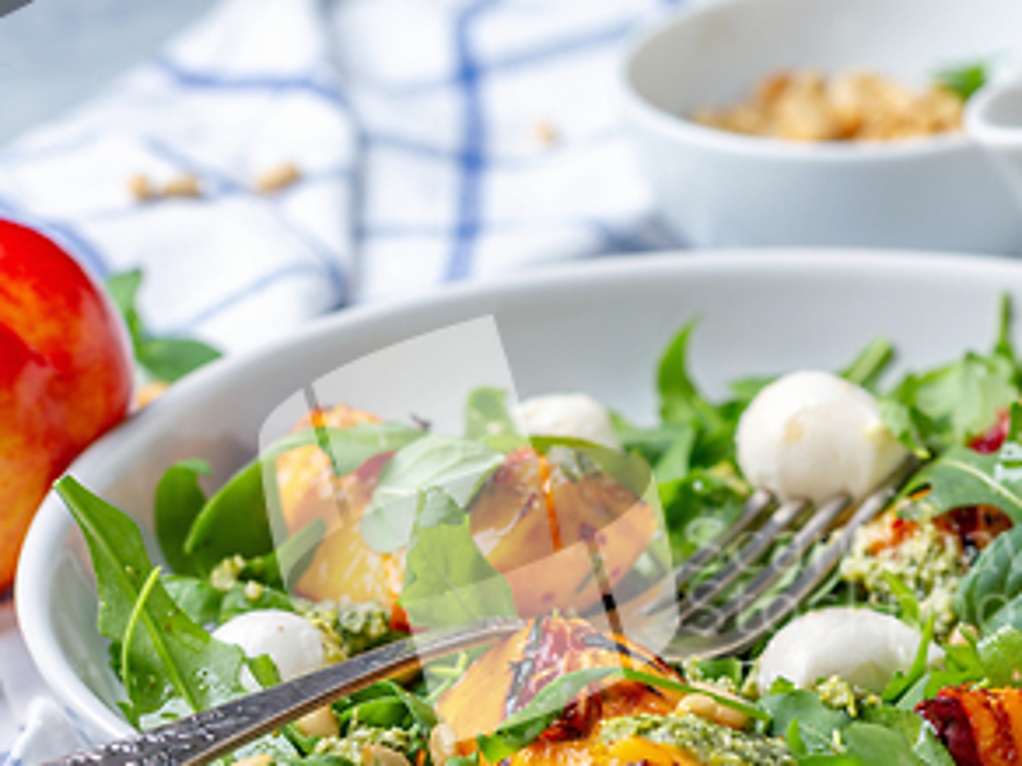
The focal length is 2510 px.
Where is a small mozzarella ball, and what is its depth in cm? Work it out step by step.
Location: (841, 648)
Opposite edges: (761, 655), (939, 648)
Apparent size = √((939 - 761)² + (655 - 648)²) = 178 px
True size ≈ 2.8 cm
Distance = focal length × true size / apparent size = 2510 × 2.8 / 178 = 39.5 cm
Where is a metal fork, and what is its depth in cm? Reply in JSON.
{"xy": [271, 708], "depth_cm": 35.6}
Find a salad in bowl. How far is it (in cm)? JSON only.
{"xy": [887, 680], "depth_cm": 39.5}
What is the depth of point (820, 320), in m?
0.511
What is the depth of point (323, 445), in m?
0.430
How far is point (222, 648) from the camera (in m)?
0.386
